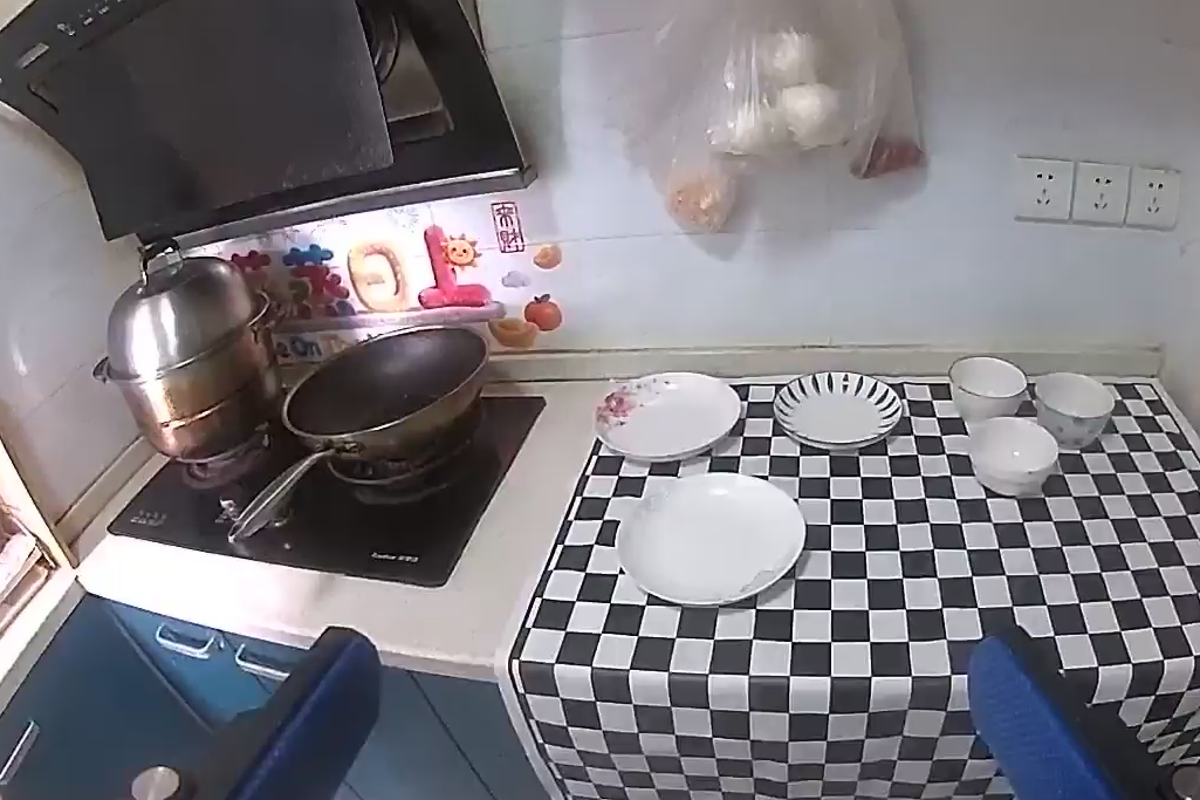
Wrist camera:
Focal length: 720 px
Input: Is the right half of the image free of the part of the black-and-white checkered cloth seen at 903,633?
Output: no
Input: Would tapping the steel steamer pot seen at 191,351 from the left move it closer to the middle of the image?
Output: yes
